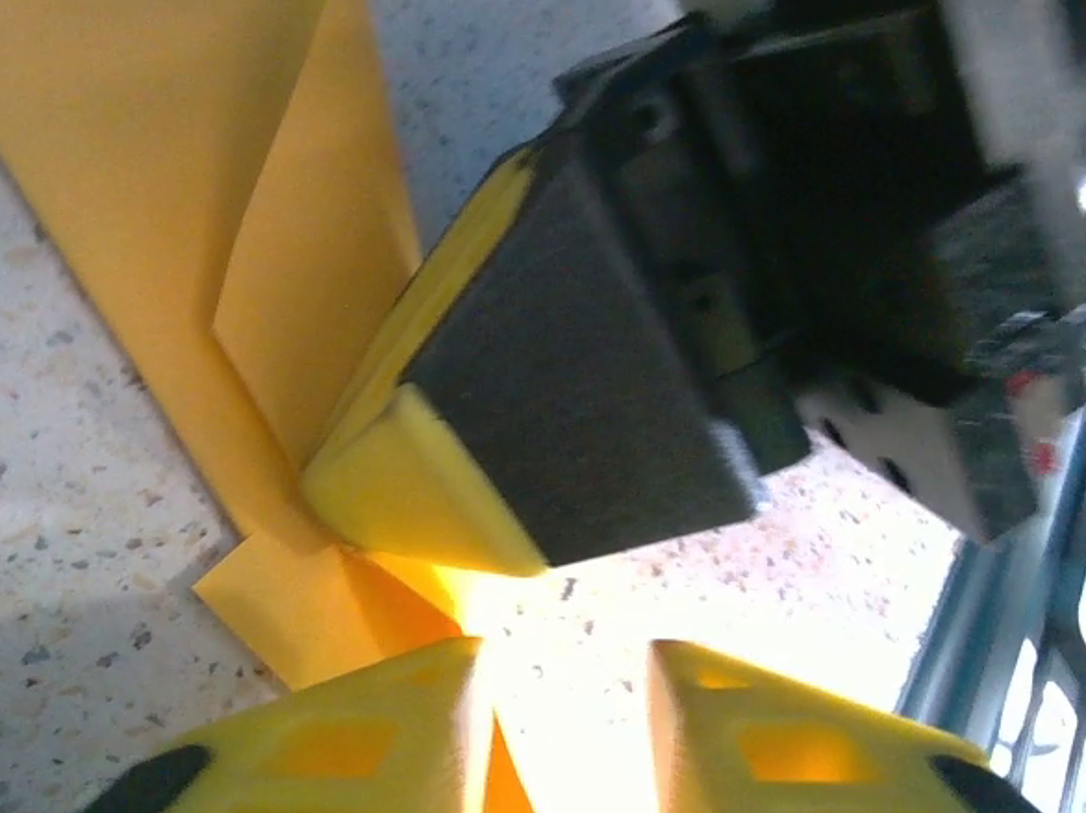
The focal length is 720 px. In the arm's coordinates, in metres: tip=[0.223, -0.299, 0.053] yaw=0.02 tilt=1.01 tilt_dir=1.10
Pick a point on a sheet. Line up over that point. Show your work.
Sheet: pixel (169, 193)
Going straight down, the gripper lands at: (417, 681)
Error right in the picture ≈ -0.054 m
Error up in the picture ≈ 0.079 m
Picture right, in the arm's axes = (cos(yaw), sin(yaw)) = (cos(0.02), sin(0.02)) = (1.000, 0.020)
Picture up, in the arm's axes = (-sin(yaw), cos(yaw)) = (-0.020, 1.000)
Move = error right × picture right + error up × picture up = -0.054 × (1.000, 0.020) + 0.079 × (-0.020, 1.000) = (-0.056, 0.078) m
Goal = tip + move = (0.223, -0.299) + (-0.056, 0.078) = (0.167, -0.221) m
Distance to move = √((-0.056)² + 0.078²) = 0.096 m
Lined up to begin with (within 0.02 m)? 0.096 ≥ 0.02, so no
